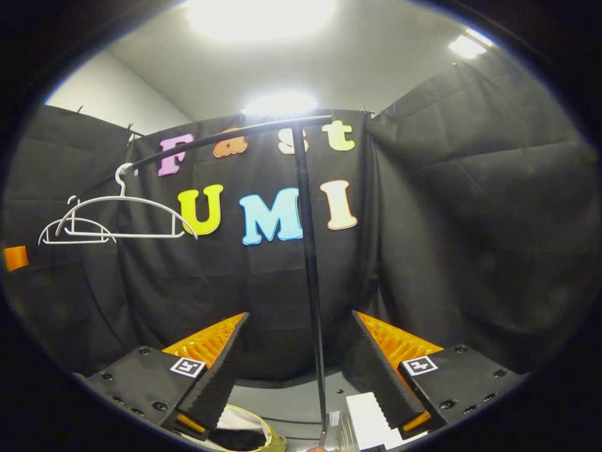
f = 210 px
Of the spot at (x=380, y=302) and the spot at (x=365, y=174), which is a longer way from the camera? spot at (x=365, y=174)
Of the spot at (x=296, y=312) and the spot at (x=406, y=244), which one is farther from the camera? spot at (x=296, y=312)
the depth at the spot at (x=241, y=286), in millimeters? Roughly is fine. 1183
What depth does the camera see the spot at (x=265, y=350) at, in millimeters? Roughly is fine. 1086
